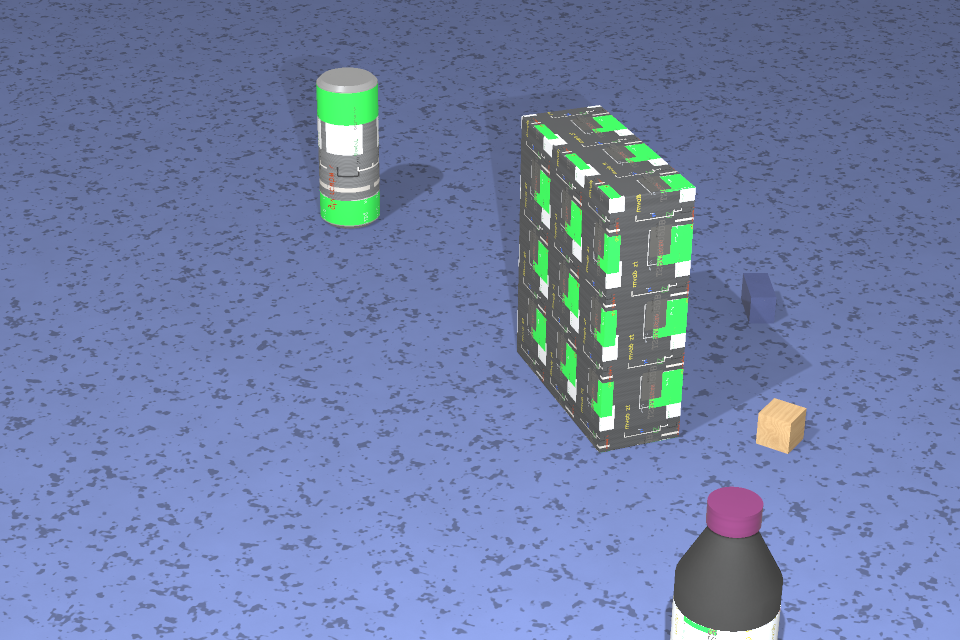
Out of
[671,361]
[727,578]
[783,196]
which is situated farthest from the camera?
[783,196]

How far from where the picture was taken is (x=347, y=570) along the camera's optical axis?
1.24 meters

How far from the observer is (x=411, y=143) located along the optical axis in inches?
73.50

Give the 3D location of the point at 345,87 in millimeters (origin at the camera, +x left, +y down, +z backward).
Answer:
(114, -198, -1632)

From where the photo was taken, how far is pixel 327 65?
2053 mm

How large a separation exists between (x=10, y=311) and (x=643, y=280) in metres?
0.55

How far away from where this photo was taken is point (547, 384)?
1447mm

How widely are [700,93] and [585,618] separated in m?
0.91

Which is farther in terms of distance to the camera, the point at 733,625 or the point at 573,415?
the point at 573,415

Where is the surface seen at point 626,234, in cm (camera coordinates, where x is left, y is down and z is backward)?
(-9.9, -5.8, -129.3)

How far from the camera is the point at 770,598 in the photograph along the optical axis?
1.03 m

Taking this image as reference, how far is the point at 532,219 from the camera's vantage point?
1.42 meters

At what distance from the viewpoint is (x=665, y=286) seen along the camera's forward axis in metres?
1.32

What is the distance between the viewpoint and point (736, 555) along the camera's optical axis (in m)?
1.03

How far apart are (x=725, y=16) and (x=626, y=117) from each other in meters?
0.34

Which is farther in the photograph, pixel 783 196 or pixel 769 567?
pixel 783 196

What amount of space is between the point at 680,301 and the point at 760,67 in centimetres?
78.6

